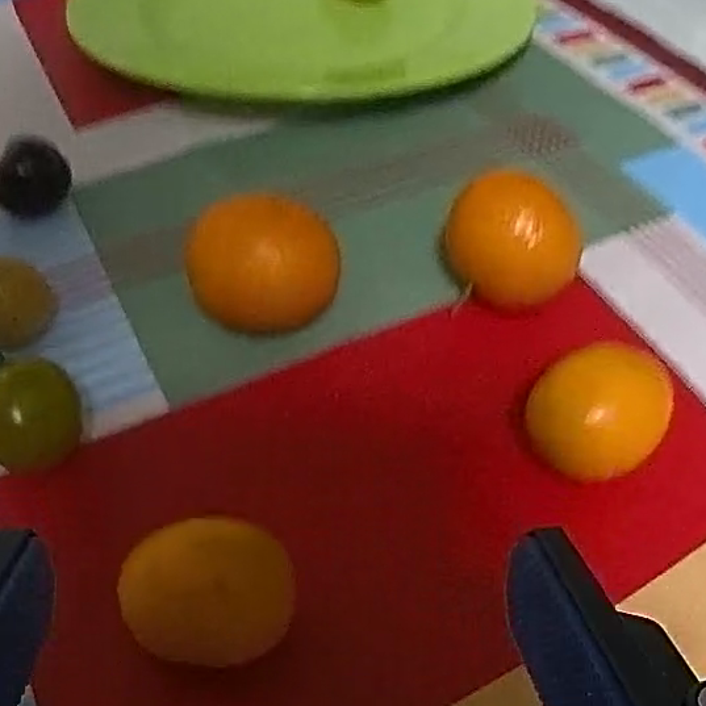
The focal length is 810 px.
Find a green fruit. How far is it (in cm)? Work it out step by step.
Position in the image: (30, 420)
Endpoints: (27, 358), (27, 472)
Size in the image = 472 - 358 = 114 px
Actual size ~ 2.8 cm
Distance = focal length * actual size / size in the image = 810 * 2.8 / 114 = 19.9 cm
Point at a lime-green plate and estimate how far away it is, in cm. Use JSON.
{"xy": [228, 9], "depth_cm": 37.5}
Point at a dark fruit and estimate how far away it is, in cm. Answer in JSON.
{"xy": [30, 182], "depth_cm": 26.0}
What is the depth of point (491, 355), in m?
0.222
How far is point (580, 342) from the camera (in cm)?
22.4
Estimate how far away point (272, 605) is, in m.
0.150
